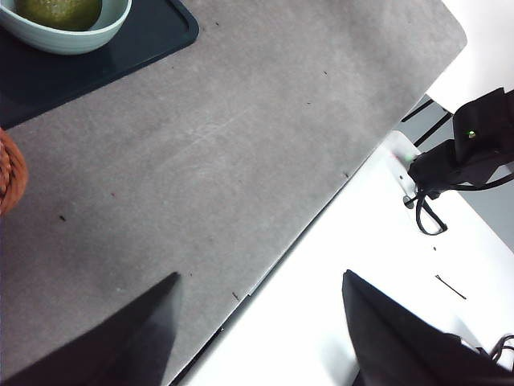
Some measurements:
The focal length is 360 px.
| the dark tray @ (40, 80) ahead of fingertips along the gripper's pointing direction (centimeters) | 22.8 |
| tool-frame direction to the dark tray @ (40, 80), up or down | up |
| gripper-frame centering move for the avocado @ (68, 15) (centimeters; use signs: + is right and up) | -17.5, 10.5 |
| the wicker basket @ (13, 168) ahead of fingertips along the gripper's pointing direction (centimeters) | 11.6 |
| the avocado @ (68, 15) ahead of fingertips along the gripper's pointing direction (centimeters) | 25.7 |
